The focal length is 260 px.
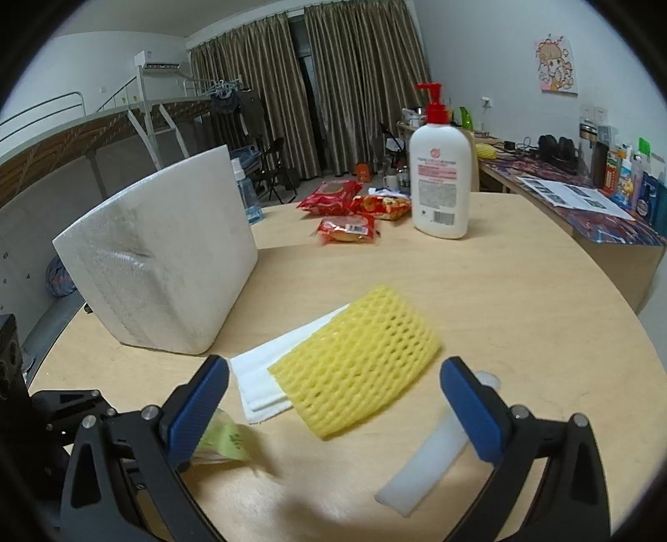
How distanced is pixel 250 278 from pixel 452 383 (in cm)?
26.3

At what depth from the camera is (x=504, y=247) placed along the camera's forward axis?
275 millimetres

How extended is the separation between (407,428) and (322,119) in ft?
12.09

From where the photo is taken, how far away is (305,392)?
0.14 m

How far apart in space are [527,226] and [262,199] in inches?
124.52

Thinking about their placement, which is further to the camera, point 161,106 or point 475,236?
point 161,106

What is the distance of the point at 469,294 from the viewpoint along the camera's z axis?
222mm

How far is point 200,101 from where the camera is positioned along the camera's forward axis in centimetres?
188.4

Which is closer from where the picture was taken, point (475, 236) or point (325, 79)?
point (475, 236)

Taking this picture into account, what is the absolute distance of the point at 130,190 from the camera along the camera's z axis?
12.6 cm

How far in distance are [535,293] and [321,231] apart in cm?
26.9

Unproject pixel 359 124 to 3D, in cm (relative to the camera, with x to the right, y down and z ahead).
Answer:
(34.1, -212.3, 292.0)

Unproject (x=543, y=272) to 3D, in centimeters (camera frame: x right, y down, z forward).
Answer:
(24.6, -1.3, 22.4)

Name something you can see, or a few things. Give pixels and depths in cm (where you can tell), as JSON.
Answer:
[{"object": "lotion bottle", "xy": [439, 179], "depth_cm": 26.3}, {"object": "folded white sheet", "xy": [266, 375]}, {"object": "white foam strip", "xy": [425, 467], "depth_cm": 11.0}]

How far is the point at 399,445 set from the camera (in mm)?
131

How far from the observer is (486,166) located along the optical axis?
0.62 m

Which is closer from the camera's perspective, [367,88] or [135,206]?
[135,206]

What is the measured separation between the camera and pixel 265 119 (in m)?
2.97
